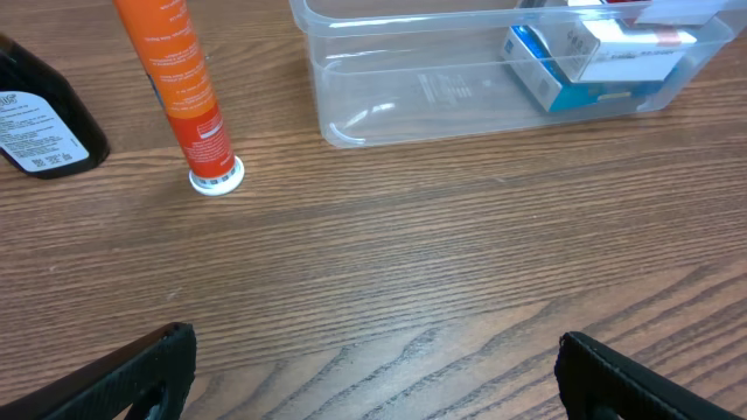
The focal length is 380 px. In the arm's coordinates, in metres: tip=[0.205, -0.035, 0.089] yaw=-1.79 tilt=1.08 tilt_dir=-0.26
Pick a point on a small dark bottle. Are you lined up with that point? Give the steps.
Small dark bottle: pixel (53, 139)
Where the gripper would land if it went straight down: (358, 407)
Gap right in the picture ≈ -0.186 m
Gap up in the picture ≈ 0.136 m
Picture right, in the arm's axes = (cos(yaw), sin(yaw)) = (cos(-1.79), sin(-1.79)) = (-0.217, -0.976)
Picture up, in the arm's axes = (-sin(yaw), cos(yaw)) = (0.976, -0.217)
Move = gap right × picture right + gap up × picture up = -0.186 × (-0.217, -0.976) + 0.136 × (0.976, -0.217) = (0.173, 0.152) m
Goal = tip + move = (0.205, -0.035) + (0.173, 0.152) = (0.378, 0.117) m
Distance to move = √(0.173² + 0.152²) = 0.230 m
Lined up (within 0.02 m)? 0.230 ≥ 0.02, so no
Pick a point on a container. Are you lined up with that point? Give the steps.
Container: pixel (416, 81)
Where the gripper would land if it went straight down: (358, 407)
Gap right in the picture ≈ 0.029 m
Gap up in the picture ≈ 0.169 m
Picture right, in the arm's axes = (cos(yaw), sin(yaw)) = (cos(-1.79), sin(-1.79)) = (-0.217, -0.976)
Picture up, in the arm's axes = (-sin(yaw), cos(yaw)) = (0.976, -0.217)
Move = gap right × picture right + gap up × picture up = 0.029 × (-0.217, -0.976) + 0.169 × (0.976, -0.217) = (0.159, -0.065) m
Goal = tip + move = (0.205, -0.035) + (0.159, -0.065) = (0.364, -0.100) m
Distance to move = √(0.159² + (-0.065)²) = 0.172 m
Lined up (within 0.02 m)? 0.172 ≥ 0.02, so no
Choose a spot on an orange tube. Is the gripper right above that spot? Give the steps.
Orange tube: pixel (156, 19)
Where the gripper would land if it went straight down: (358, 407)
Gap right in the picture ≈ -0.090 m
Gap up in the picture ≈ 0.127 m
Picture right, in the arm's axes = (cos(yaw), sin(yaw)) = (cos(-1.79), sin(-1.79)) = (-0.217, -0.976)
Picture up, in the arm's axes = (-sin(yaw), cos(yaw)) = (0.976, -0.217)
Move = gap right × picture right + gap up × picture up = -0.090 × (-0.217, -0.976) + 0.127 × (0.976, -0.217) = (0.143, 0.060) m
Goal = tip + move = (0.205, -0.035) + (0.143, 0.060) = (0.348, 0.025) m
Distance to move = √(0.143² + 0.060²) = 0.155 m
Lined up (within 0.02 m)? 0.155 ≥ 0.02, so no
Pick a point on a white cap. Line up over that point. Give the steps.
White cap: pixel (218, 186)
Where the gripper would land if it went straight down: (358, 407)
Gap right in the picture ≈ -0.091 m
Gap up in the picture ≈ 0.122 m
Picture right, in the arm's axes = (cos(yaw), sin(yaw)) = (cos(-1.79), sin(-1.79)) = (-0.217, -0.976)
Picture up, in the arm's axes = (-sin(yaw), cos(yaw)) = (0.976, -0.217)
Move = gap right × picture right + gap up × picture up = -0.091 × (-0.217, -0.976) + 0.122 × (0.976, -0.217) = (0.139, 0.062) m
Goal = tip + move = (0.205, -0.035) + (0.139, 0.062) = (0.344, 0.027) m
Distance to move = √(0.139² + 0.062²) = 0.152 m
Lined up already (within 0.02 m)? 0.152 ≥ 0.02, so no
